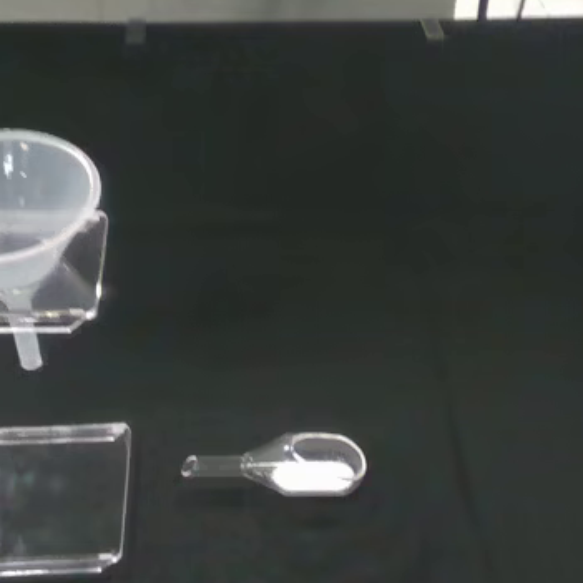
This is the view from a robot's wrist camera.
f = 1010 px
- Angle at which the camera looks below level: 42 deg
